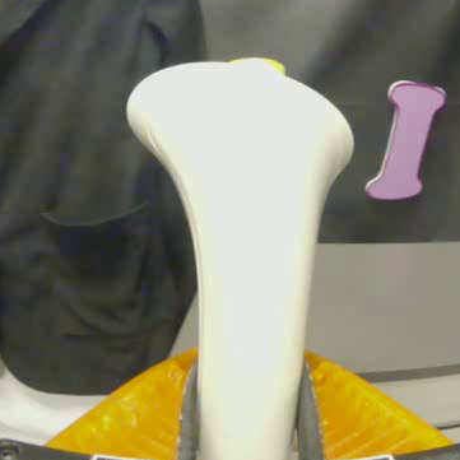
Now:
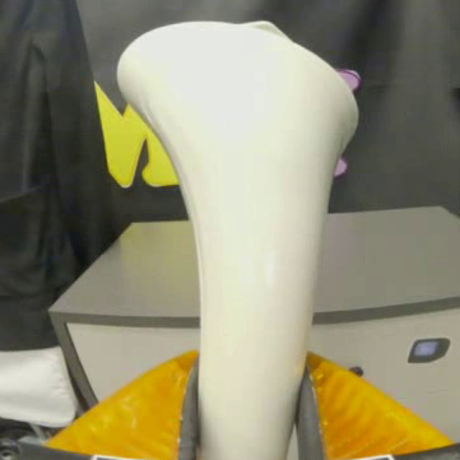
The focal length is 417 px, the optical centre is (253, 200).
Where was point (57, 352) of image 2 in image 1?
hidden
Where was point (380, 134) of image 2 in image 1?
[459, 154]
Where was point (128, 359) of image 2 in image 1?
hidden
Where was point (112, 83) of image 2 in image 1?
hidden
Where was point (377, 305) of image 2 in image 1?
out of view
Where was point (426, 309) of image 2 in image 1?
out of view
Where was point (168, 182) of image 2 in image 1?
hidden
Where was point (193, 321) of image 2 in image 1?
hidden
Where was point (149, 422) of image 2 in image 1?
on the gripper
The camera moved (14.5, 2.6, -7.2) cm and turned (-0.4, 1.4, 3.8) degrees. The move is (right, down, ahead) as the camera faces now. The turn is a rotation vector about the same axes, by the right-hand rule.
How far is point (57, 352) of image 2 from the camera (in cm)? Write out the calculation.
Match in image 1: hidden, so can't triangulate
Depth ~ 47.8 cm
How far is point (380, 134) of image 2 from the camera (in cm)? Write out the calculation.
Match in image 1: (459, 154)
Lens distortion: too large to triangulate
Depth ~ 98.3 cm
